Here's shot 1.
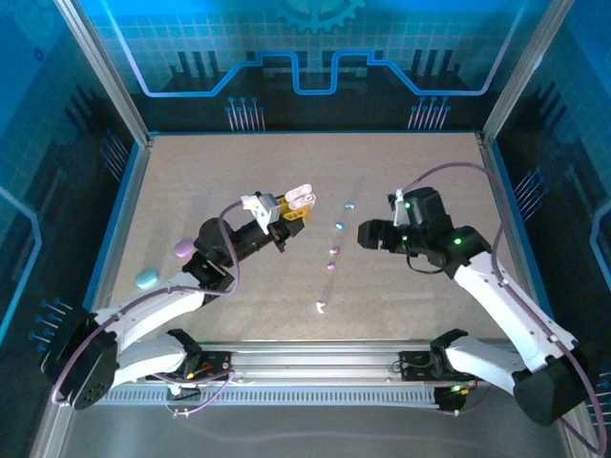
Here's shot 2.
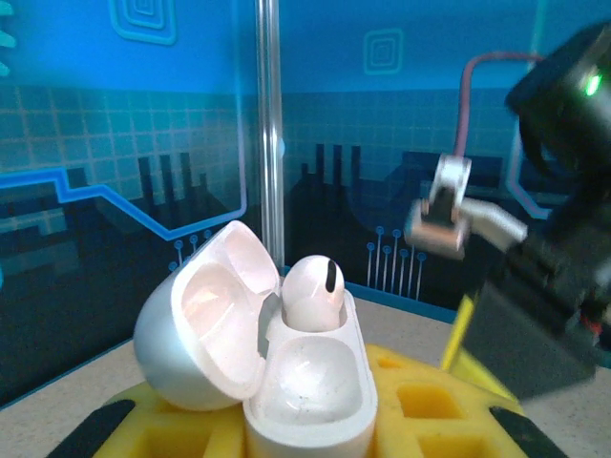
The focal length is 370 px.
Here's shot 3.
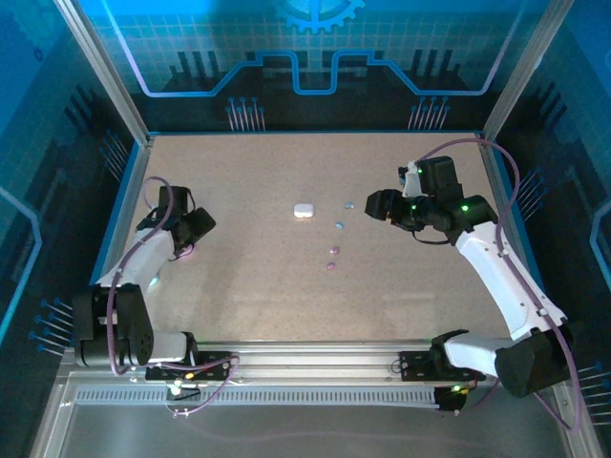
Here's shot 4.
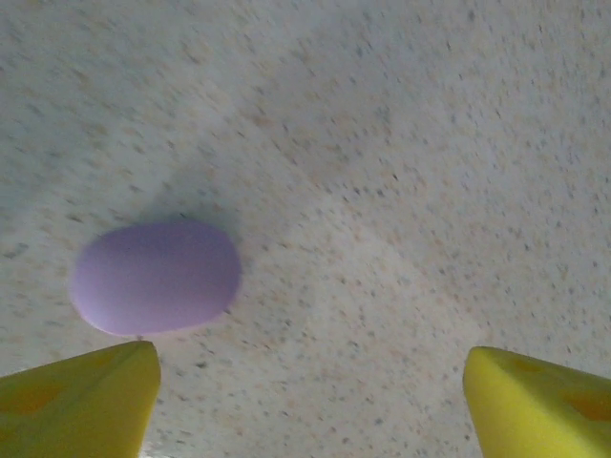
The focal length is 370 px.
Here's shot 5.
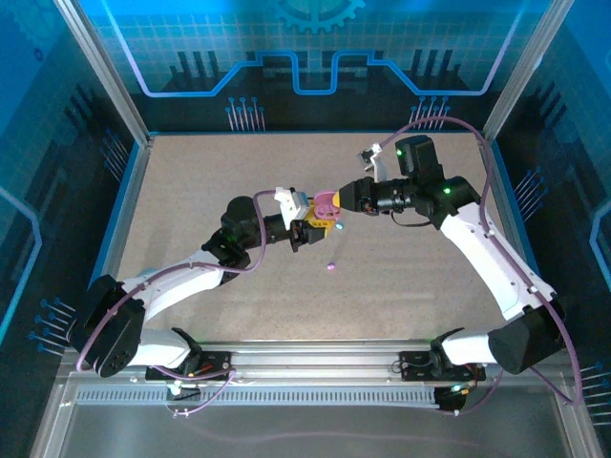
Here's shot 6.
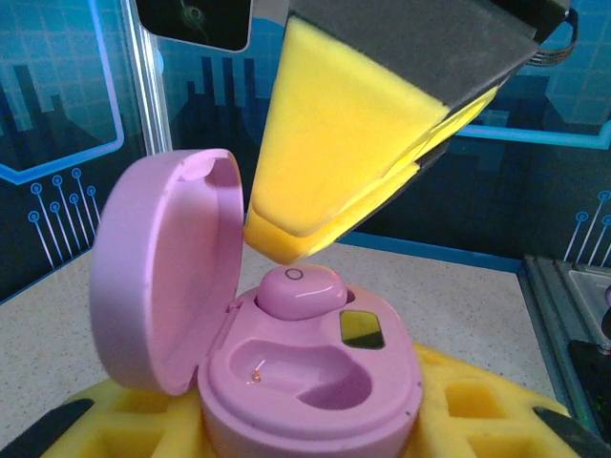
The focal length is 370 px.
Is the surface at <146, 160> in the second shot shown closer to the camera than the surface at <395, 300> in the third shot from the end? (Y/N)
N
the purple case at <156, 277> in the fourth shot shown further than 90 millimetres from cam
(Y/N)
Y
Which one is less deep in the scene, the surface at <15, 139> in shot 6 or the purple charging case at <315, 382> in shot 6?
the purple charging case at <315, 382> in shot 6
